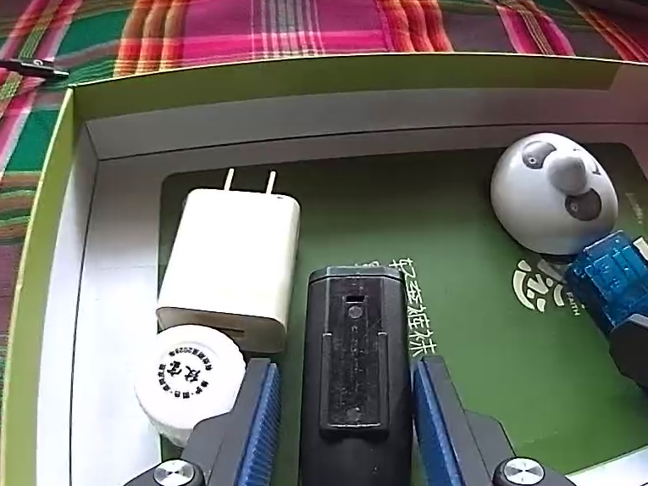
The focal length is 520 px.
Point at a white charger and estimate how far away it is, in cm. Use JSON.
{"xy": [231, 261], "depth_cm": 12.9}
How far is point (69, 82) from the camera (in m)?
0.201
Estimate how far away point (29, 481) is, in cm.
8.7
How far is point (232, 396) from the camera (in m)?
0.110
